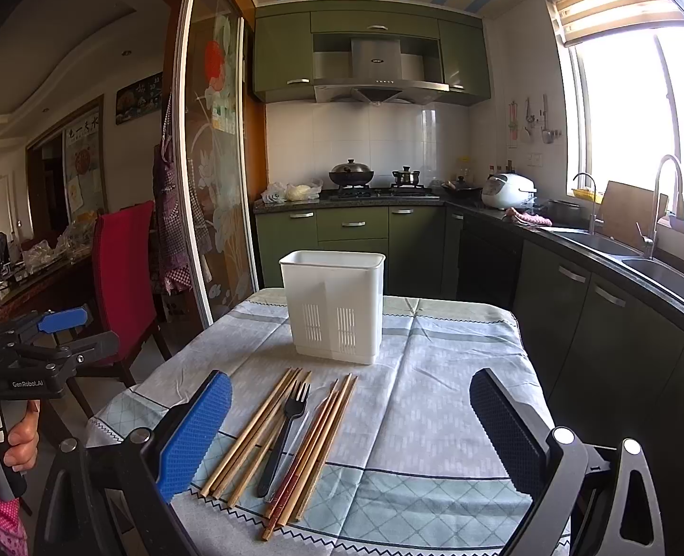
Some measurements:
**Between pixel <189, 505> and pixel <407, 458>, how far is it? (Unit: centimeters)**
23.9

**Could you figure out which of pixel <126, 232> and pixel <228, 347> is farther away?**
pixel <126, 232>

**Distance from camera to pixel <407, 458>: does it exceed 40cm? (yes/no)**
No

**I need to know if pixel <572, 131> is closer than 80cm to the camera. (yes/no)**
No

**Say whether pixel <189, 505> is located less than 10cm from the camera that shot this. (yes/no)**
No

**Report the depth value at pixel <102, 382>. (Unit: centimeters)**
130.5

